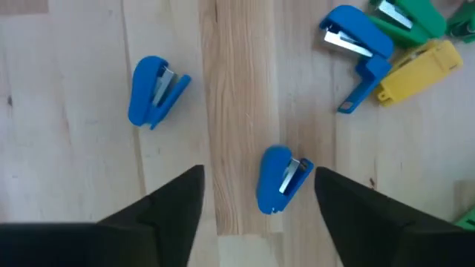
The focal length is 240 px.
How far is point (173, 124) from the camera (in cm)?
14.9
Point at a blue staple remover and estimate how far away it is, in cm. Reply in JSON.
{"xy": [356, 45], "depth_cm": 12.8}
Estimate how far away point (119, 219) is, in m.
0.061
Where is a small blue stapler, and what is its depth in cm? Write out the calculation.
Location: (280, 178)
Edge pixels: (257, 202), (292, 155)
Apparent span = sqrt((292 - 257)**2 + (202 - 155)**2) = 59 px
Actual span ~ 3.5 cm
Depth = focal length * actual span / apparent span = 240 * 3.5 / 59 = 14.2 cm
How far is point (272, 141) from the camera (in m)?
0.149
